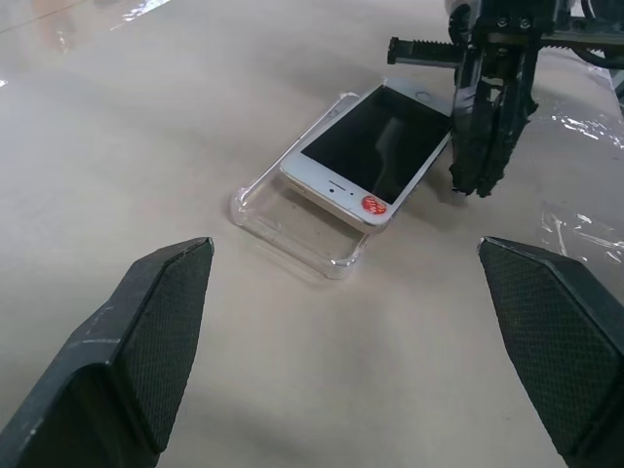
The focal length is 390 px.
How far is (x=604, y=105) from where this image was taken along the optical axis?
0.995 ft

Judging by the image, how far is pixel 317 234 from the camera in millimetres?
162

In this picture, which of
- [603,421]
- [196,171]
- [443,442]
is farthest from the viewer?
[196,171]

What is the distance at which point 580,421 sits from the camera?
63 millimetres

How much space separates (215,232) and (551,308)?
0.117m

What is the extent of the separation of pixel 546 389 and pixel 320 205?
0.369ft

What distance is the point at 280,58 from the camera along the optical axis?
243 millimetres

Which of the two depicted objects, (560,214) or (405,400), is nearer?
(405,400)

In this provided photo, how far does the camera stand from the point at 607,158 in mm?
250

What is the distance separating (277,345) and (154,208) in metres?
0.074

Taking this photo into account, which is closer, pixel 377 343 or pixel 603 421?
pixel 603 421

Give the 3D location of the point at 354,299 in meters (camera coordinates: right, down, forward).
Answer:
(0.016, 0.024, 0.146)

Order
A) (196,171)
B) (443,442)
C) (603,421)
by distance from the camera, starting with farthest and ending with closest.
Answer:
1. (196,171)
2. (443,442)
3. (603,421)

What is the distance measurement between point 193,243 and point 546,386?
0.080 metres

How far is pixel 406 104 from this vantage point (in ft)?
0.732

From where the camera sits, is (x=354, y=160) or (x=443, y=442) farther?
(x=354, y=160)

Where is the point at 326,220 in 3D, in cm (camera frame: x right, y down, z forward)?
(0.6, -0.7, 16.7)

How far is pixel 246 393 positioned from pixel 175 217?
7.5cm

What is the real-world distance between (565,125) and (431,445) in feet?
0.838

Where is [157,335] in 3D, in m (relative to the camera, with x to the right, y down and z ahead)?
(-0.027, 0.017, 0.066)

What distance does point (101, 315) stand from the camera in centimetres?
6.2

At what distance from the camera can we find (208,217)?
0.511 feet

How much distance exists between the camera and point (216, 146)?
18.2cm
